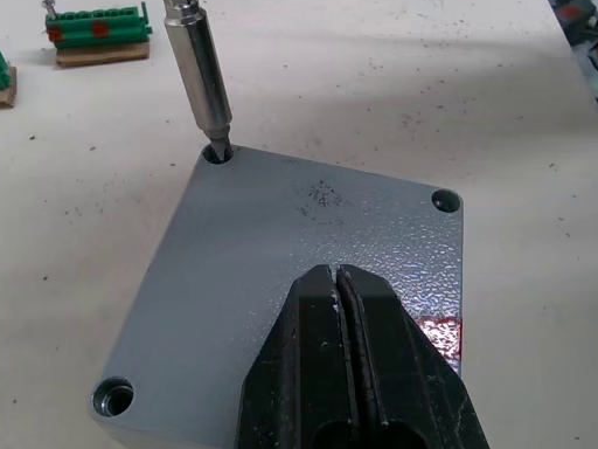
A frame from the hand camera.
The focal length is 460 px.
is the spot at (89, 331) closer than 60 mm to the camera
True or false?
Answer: False
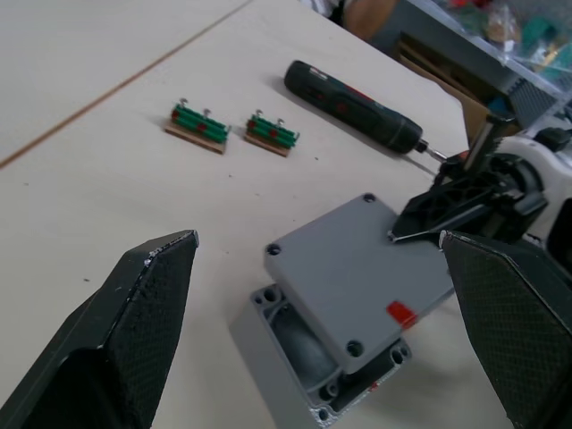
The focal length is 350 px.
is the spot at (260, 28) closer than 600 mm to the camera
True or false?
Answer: True
